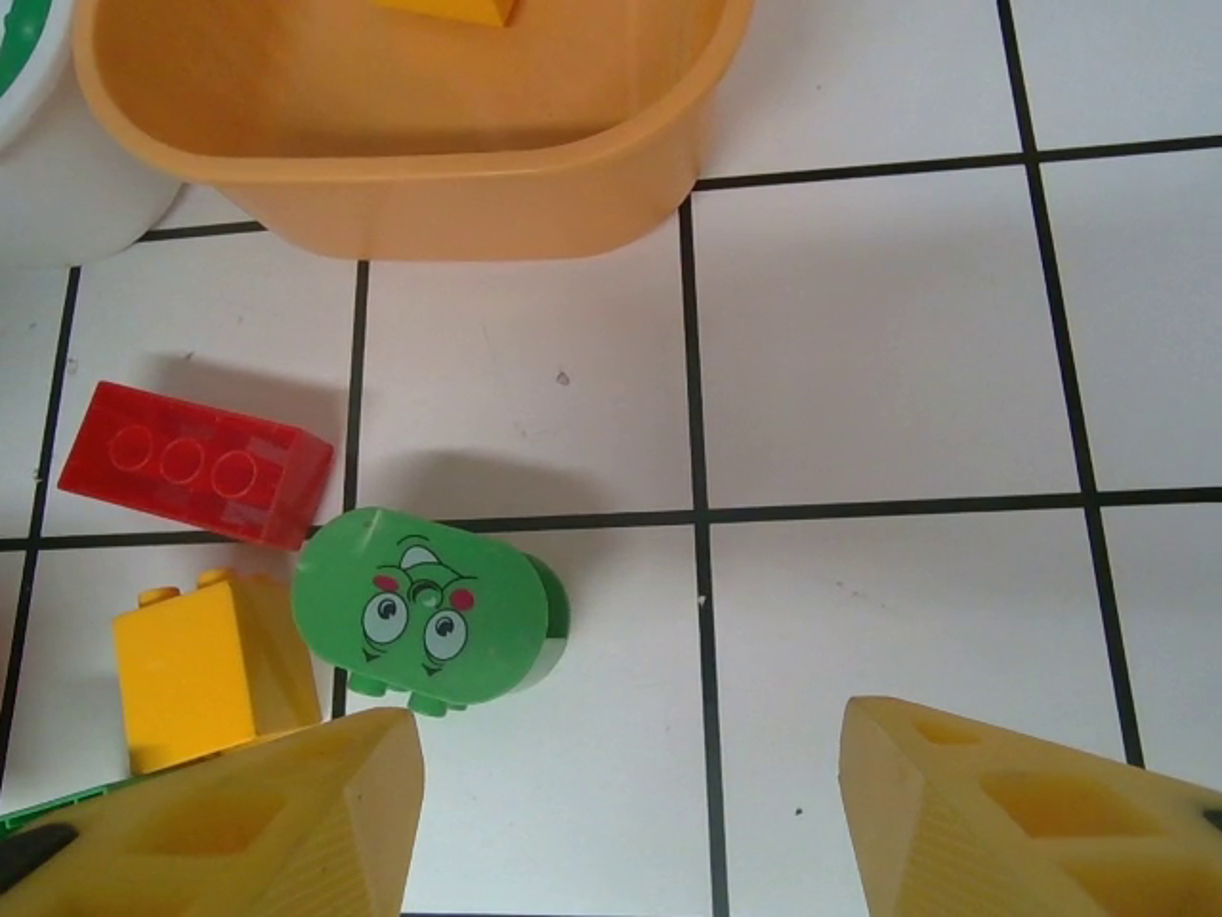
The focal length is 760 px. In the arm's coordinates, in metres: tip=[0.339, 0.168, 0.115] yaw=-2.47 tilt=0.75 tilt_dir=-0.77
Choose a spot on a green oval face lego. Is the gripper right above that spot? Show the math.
Green oval face lego: pixel (430, 612)
Spot straight below the gripper: (675, 713)
Gap right in the picture ~ -0.053 m
Gap up in the picture ~ 0.025 m
Picture right, in the arm's axes = (cos(yaw), sin(yaw)) = (cos(-2.47), sin(-2.47)) = (-0.783, -0.622)
Picture up, in the arm's axes = (-sin(yaw), cos(yaw)) = (0.622, -0.783)
Move = gap right * picture right + gap up * picture up = -0.053 * (-0.783, -0.622) + 0.025 * (0.622, -0.783) = (0.057, 0.013) m
Goal = tip + move = (0.339, 0.168) + (0.057, 0.013) = (0.396, 0.181) m
Length of the move = sqrt(0.057**2 + 0.013**2) = 0.058 m
Lined up (within 0.02 m)? 0.058 >= 0.02, so no
